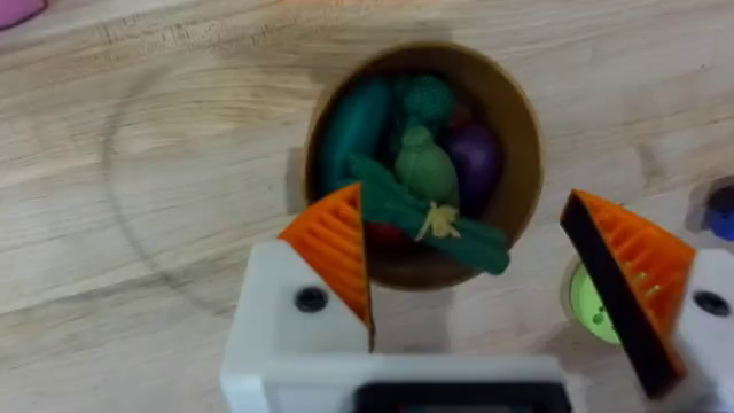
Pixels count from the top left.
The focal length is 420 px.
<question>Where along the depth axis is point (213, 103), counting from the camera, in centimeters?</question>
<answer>32.2 cm.</answer>
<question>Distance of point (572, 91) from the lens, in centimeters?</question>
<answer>34.6 cm.</answer>
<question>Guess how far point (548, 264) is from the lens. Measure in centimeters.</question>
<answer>35.5 cm.</answer>
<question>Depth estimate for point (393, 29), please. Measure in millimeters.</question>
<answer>330 mm.</answer>
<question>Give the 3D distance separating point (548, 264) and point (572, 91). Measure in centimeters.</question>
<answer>14.6 cm.</answer>
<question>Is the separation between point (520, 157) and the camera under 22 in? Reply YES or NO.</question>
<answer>YES.</answer>
